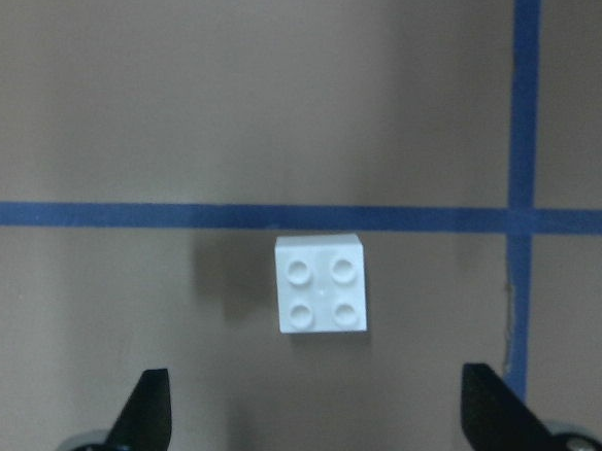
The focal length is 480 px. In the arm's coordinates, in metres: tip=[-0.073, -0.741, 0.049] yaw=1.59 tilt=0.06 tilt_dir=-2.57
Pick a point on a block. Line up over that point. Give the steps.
Block: pixel (321, 298)
Where the gripper would land: (308, 334)
Gap right in the image ≈ 0.004 m
Gap up in the image ≈ 0.022 m
Image right, in the arm's axes = (cos(yaw), sin(yaw)) = (cos(1.59), sin(1.59)) = (-0.019, 1.000)
Image up, in the arm's axes = (-sin(yaw), cos(yaw)) = (-1.000, -0.019)
Move = gap right × image right + gap up × image up = 0.004 × (-0.019, 1.000) + 0.022 × (-1.000, -0.019) = (-0.022, 0.004) m
Target = tip + move = (-0.073, -0.741) + (-0.022, 0.004) = (-0.095, -0.737) m
Length of the move = √((-0.022)² + 0.004²) = 0.022 m
Already lined up (within 0.02 m)? 0.022 ≥ 0.02, so no
